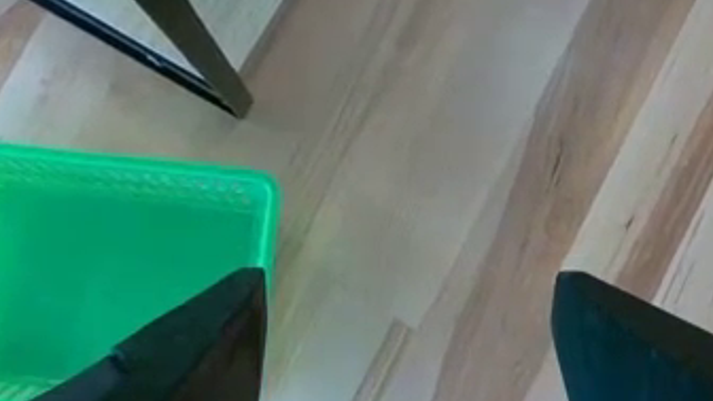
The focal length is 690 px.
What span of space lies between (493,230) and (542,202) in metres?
0.026

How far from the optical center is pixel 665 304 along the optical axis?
311 millimetres

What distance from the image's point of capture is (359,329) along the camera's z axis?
0.311 m

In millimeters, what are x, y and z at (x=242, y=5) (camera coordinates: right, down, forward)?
(-45, -78, 273)

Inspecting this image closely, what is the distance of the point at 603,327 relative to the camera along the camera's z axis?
0.295 ft

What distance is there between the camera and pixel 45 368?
31.0 cm

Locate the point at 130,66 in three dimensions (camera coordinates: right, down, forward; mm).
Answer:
(-105, -62, 318)

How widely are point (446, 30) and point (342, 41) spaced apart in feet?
0.160

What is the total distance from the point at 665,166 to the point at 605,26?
0.232 feet

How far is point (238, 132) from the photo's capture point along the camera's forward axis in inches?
12.47

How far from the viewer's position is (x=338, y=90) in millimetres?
317

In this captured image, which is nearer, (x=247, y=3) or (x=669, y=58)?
(x=247, y=3)

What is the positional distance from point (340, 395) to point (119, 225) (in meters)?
0.126

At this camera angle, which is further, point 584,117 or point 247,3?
point 584,117

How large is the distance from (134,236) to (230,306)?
0.780 ft

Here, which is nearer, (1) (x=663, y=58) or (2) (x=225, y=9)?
(2) (x=225, y=9)

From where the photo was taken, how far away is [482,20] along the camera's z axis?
31.9 cm

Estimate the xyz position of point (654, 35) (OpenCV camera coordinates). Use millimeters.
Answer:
(140, -78, 318)

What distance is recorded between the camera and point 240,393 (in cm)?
9.0

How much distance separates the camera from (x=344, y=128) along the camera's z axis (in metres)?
0.316

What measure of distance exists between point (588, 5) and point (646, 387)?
274 mm
